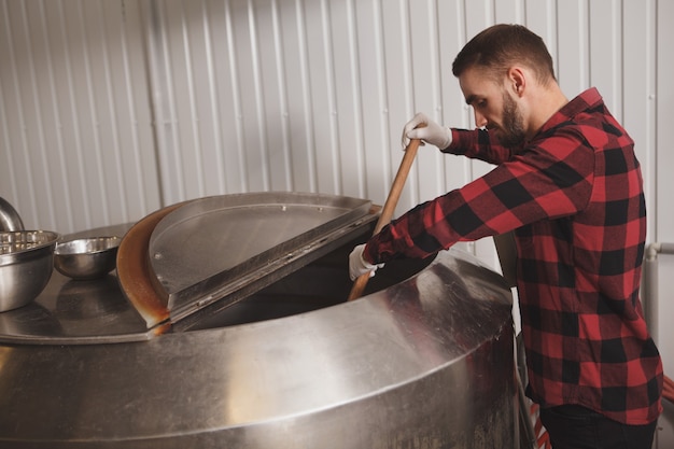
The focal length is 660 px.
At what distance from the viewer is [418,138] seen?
192 cm

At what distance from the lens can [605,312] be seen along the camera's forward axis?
145 centimetres

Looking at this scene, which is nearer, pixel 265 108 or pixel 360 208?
pixel 360 208

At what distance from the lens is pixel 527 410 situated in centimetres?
188

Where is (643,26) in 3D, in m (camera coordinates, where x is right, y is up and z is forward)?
(0.95, 0.61, 2.04)

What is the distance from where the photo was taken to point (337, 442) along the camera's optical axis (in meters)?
1.16

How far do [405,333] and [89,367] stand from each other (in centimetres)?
60

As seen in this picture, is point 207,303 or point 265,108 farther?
point 265,108

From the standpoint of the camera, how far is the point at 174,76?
2.85m

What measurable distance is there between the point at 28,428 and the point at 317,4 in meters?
1.87

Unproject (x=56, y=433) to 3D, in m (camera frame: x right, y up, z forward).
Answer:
(-0.48, -0.35, 1.12)

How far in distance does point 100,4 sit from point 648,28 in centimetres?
226

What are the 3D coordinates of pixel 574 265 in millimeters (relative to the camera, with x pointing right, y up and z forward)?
(517, -89, 1437)

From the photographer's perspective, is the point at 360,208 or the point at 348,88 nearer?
the point at 360,208

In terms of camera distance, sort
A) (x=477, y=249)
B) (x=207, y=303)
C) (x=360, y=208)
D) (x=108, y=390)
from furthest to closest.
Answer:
(x=477, y=249) → (x=360, y=208) → (x=207, y=303) → (x=108, y=390)

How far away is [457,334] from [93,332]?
735 mm

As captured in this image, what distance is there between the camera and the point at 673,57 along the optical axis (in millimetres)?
2012

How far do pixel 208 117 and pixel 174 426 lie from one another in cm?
191

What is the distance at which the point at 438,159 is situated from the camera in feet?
7.98

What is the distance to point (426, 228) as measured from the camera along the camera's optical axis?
1.38m

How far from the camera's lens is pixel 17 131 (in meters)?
3.30

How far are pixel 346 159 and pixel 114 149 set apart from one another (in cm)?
118

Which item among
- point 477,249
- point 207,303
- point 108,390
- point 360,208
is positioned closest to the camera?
point 108,390
